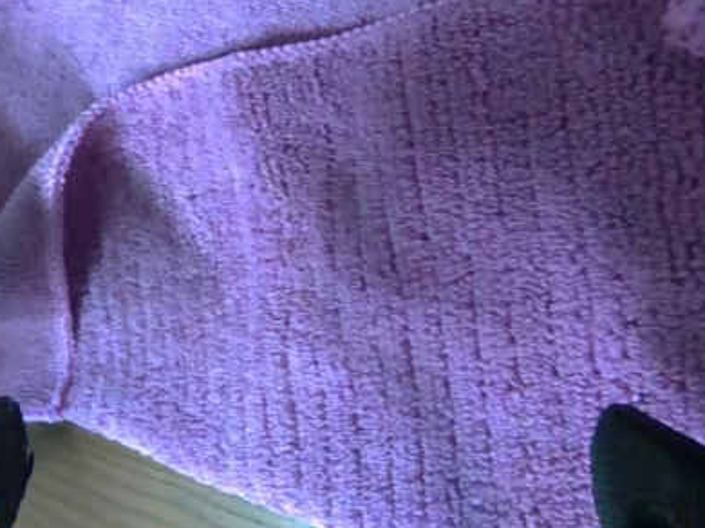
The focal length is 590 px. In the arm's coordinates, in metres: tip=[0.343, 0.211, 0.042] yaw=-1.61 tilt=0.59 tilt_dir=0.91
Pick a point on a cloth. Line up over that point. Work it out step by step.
Cloth: at (476, 216)
Going straight down, the gripper lands at: (394, 371)
Gap right in the image ~ 0.017 m
Gap up in the image ~ 0.036 m
Image right, in the arm's axes = (cos(yaw), sin(yaw)) = (cos(-1.61), sin(-1.61)) = (-0.039, -0.999)
Image up, in the arm's axes = (-sin(yaw), cos(yaw)) = (0.999, -0.039)
Move = gap right * image right + gap up * image up = 0.017 * (-0.039, -0.999) + 0.036 * (0.999, -0.039) = (0.035, -0.018) m
Target = tip + move = (0.343, 0.211) + (0.035, -0.018) = (0.378, 0.193) m
Length of the move = sqrt(0.035**2 + (-0.018)**2) = 0.039 m
Lined up already (within 0.02 m)? 0.039 >= 0.02, so no
